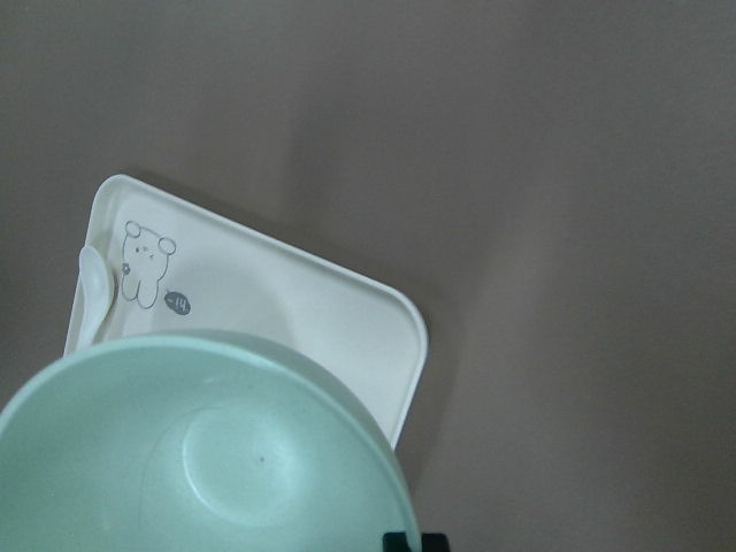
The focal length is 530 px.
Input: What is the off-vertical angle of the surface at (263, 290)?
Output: Around 90 degrees.
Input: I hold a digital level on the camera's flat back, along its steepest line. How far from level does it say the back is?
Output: Around 28 degrees.
